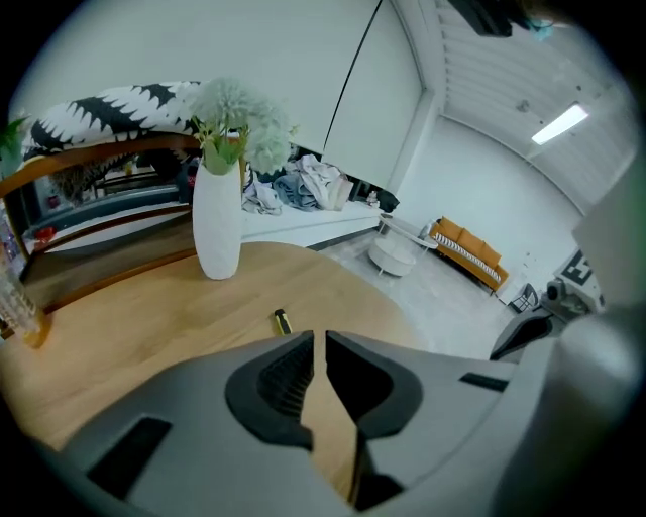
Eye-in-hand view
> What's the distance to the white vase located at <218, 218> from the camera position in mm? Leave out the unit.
185
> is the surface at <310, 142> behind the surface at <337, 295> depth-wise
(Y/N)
Y
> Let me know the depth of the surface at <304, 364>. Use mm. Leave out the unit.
91
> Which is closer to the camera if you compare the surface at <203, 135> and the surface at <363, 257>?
surface at <203, 135>
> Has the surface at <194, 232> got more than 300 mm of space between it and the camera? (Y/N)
N
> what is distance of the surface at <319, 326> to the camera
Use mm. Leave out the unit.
231
